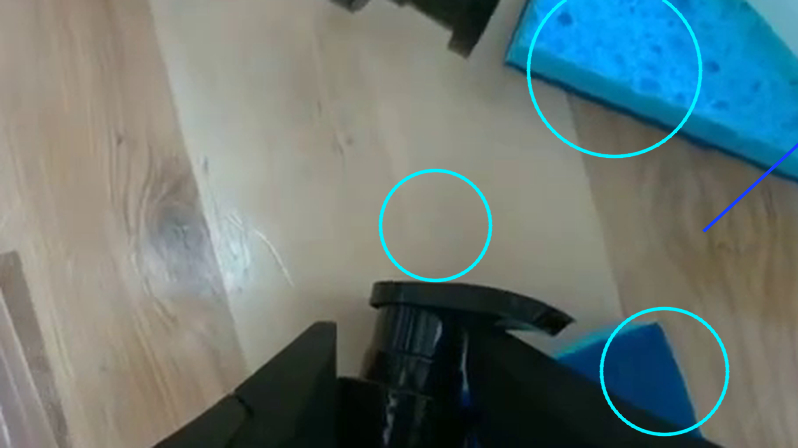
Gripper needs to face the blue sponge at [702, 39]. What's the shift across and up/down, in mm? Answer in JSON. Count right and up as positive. {"right_mm": 61, "up_mm": 57}
